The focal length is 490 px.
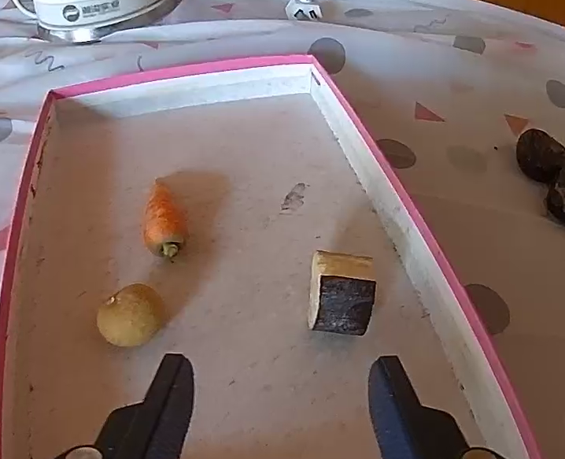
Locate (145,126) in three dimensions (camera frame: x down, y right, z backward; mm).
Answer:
(-70, -92, -313)

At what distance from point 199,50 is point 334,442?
11.75 inches

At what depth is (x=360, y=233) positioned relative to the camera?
0.826ft

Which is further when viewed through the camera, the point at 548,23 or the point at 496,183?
the point at 548,23

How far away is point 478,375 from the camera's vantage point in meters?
0.18

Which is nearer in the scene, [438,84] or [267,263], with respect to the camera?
[267,263]

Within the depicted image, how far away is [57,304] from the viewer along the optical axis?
0.21 m

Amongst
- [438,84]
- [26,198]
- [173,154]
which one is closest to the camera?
[26,198]

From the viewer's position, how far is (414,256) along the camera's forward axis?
0.23 metres

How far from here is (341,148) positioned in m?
0.30

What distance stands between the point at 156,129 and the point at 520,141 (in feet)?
0.83

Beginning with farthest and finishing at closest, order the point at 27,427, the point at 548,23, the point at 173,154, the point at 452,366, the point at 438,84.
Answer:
1. the point at 548,23
2. the point at 438,84
3. the point at 173,154
4. the point at 452,366
5. the point at 27,427

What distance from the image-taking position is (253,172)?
0.927ft

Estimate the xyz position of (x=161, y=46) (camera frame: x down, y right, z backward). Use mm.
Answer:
(-152, -100, -374)

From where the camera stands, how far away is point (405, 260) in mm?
236

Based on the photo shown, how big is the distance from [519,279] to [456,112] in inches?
6.44

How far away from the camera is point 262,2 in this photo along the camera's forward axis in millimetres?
480

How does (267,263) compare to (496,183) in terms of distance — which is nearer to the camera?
(267,263)

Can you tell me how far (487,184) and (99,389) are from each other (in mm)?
257

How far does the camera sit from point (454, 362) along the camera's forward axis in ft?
0.65

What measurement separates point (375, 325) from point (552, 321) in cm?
10.1

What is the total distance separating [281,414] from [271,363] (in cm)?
2.4

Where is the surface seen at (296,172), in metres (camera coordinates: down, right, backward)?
(-0.033, 0.008, -0.284)
